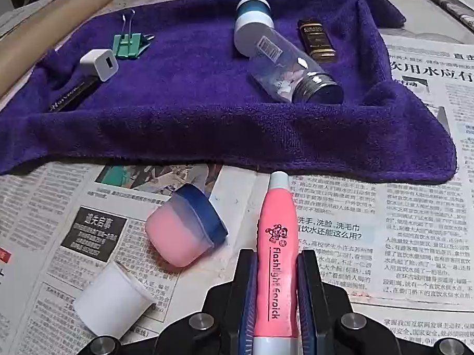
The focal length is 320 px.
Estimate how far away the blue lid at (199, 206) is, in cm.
16.5
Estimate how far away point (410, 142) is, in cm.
17.7
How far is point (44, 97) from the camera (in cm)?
25.9
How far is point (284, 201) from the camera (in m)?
0.14
